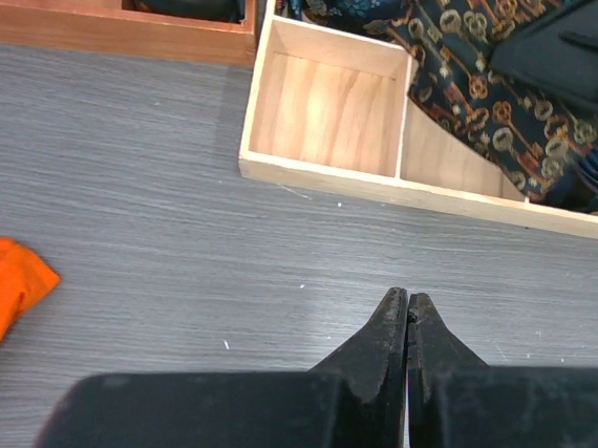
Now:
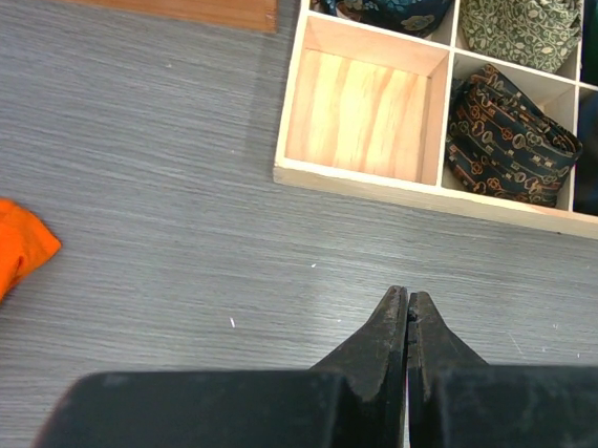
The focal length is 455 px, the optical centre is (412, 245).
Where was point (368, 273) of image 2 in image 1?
[355, 291]
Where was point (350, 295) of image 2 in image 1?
[339, 312]
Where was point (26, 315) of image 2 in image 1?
[28, 347]
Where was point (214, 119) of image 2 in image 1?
[201, 151]
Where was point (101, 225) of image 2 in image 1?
[97, 257]
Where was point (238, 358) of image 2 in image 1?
hidden
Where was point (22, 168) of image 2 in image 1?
[20, 207]
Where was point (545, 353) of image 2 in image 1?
[529, 359]
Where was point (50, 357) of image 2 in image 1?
[52, 386]
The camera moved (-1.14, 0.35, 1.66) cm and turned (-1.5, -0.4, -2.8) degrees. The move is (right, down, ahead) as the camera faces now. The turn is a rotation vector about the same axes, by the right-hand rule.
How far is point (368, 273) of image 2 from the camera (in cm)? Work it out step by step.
Match in image 1: (355, 291)
Lens distortion: small
With the camera's turn undone = (355, 291) rotated by (1.5, 0.4, 2.8) degrees = (356, 276)
Disparity in x = 356 - 368 = -12 px
Pixels from centre = 356 - 412 = -56 px
Depth = (focal length * move right - pixels from centre * move ahead) / disparity = (455 * (-1.14) - (-56) * 1.66) / (-12) = (-518.7 - (-92.96)) / (-12) = -425.74 / (-12) = 35.5 cm
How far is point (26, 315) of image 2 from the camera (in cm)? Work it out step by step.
Match in image 1: (28, 347)
Lens distortion: too large to triangulate
Depth ~ 28.6 cm
